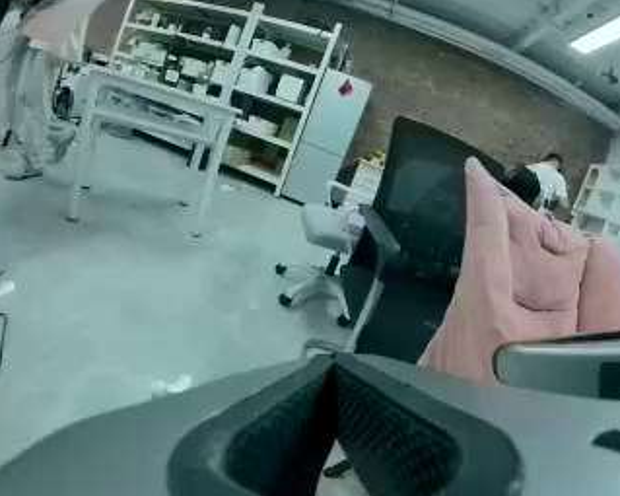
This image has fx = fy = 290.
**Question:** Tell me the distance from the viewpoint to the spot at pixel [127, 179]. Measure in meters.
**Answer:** 2.146 m.

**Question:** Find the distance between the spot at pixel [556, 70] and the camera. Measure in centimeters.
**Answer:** 263.2 cm.

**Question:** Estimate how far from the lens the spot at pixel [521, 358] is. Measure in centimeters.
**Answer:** 13.3 cm.

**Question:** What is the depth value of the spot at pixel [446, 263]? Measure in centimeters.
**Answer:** 95.9 cm.

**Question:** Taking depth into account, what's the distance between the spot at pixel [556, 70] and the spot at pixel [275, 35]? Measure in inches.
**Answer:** 147.2 in.

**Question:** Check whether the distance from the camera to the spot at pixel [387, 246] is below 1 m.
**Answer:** Yes.

